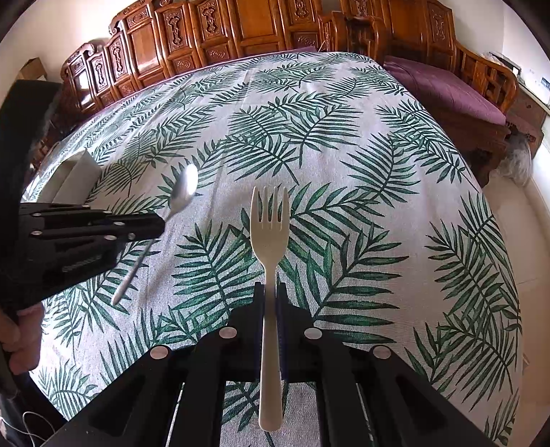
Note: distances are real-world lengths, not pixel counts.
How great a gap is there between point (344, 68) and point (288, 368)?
20.64 inches

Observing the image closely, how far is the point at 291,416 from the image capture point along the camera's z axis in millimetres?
97

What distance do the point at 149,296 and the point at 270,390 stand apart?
0.131 meters

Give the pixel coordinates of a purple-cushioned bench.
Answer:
(447,87)

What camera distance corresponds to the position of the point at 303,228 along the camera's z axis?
172 mm

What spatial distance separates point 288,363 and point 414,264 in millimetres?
126

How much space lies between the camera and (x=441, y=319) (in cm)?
11.4

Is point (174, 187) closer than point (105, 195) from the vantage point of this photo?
Yes

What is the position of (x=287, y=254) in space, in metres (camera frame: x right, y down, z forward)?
(0.009, 0.023, 0.162)

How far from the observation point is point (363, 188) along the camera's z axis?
186 mm

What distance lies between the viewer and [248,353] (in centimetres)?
7.2

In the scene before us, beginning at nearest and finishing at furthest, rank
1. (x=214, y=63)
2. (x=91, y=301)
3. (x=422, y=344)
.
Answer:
(x=422, y=344) → (x=91, y=301) → (x=214, y=63)

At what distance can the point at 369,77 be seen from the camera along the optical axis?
348 millimetres

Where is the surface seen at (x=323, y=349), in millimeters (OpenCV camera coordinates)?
(18, 45, 69)

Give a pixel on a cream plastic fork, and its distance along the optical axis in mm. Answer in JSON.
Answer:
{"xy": [268, 226], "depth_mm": 143}

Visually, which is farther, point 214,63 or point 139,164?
point 214,63

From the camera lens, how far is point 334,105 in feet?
0.915

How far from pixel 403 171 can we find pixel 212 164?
0.669 ft

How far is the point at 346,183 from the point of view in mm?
192
